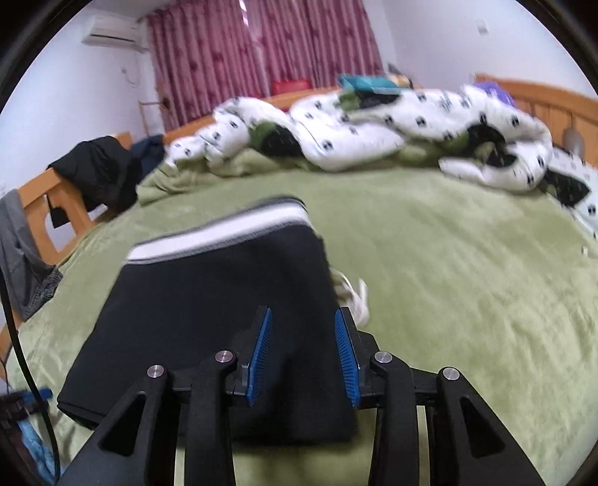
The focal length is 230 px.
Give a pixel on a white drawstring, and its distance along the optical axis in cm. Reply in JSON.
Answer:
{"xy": [354, 295], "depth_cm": 22.9}

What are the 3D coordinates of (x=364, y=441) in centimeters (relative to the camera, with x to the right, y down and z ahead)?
(4.1, 12.6, 11.4)

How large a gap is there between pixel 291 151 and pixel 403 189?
35.0 centimetres

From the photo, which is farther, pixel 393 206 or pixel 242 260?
pixel 393 206

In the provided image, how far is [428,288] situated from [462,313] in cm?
4.8

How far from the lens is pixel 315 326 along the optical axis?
143mm

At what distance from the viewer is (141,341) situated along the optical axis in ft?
0.51

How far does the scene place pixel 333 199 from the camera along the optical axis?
17.56 inches

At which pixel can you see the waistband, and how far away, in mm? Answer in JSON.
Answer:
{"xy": [224, 231], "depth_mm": 241}

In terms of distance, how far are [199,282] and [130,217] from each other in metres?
0.80

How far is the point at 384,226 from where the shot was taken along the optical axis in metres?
0.34

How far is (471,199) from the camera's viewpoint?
0.36 m

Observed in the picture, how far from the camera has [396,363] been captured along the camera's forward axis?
0.224ft

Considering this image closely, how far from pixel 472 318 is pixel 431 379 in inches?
6.33

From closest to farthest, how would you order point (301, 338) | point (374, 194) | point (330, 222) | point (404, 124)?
point (301, 338) → point (330, 222) → point (374, 194) → point (404, 124)

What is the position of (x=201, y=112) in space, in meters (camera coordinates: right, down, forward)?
(-1.070, -1.485, 1.904)

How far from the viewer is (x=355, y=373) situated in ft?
0.22

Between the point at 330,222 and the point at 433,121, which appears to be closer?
the point at 330,222

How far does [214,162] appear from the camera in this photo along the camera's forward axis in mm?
690
